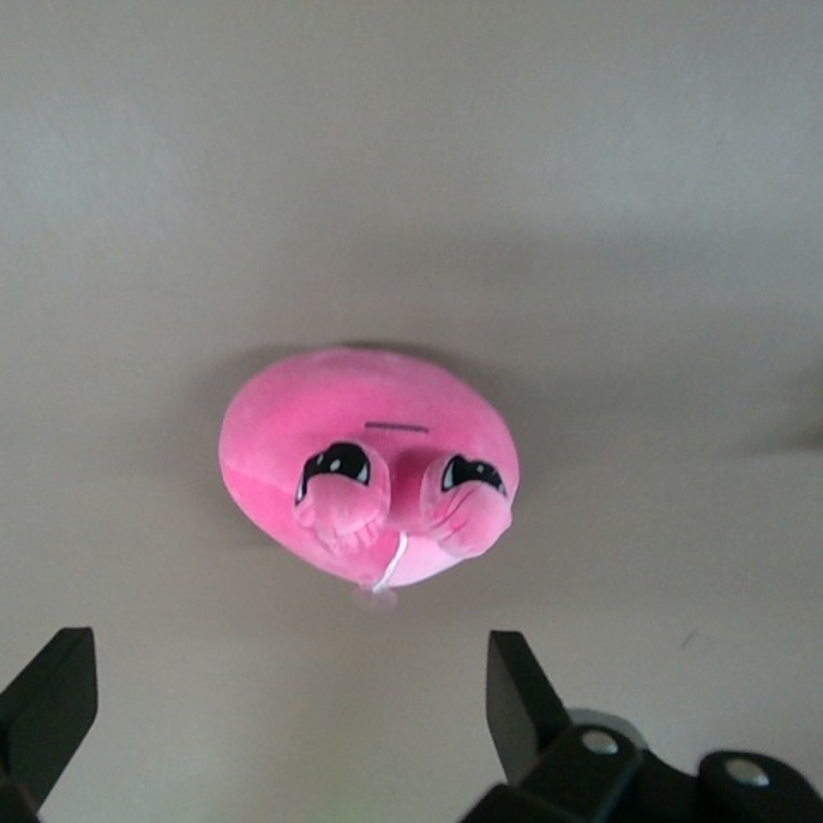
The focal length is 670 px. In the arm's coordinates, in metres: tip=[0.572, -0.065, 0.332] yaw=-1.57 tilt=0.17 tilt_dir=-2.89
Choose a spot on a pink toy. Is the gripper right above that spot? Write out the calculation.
Pink toy: at (364, 455)
Spot straight below the gripper: (296, 433)
Gap right in the picture ~ 0.034 m
Gap up in the picture ~ -0.001 m
Picture right, in the arm's axes = (cos(yaw), sin(yaw)) = (cos(-1.57), sin(-1.57)) = (0.001, -1.000)
Picture up, in the arm's axes = (-sin(yaw), cos(yaw)) = (1.000, 0.001)
Move = gap right * picture right + gap up * picture up = 0.034 * (0.001, -1.000) + (-0.001) * (1.000, 0.001) = (-0.001, -0.034) m
New position = tip + move = (0.572, -0.065) + (-0.001, -0.034) = (0.571, -0.099) m
Length of the move = sqrt((-0.001)**2 + (-0.034)**2) = 0.034 m
Lined up (within 0.02 m)? 0.034 >= 0.02, so no
